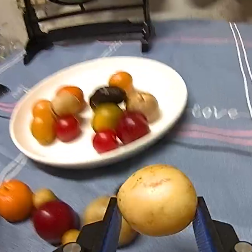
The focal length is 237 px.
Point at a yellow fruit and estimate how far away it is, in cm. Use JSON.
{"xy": [157, 200], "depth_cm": 10.0}
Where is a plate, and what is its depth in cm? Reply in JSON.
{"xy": [170, 86], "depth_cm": 34.1}
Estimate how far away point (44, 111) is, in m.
0.284
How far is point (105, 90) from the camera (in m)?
0.277
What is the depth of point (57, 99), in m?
0.274
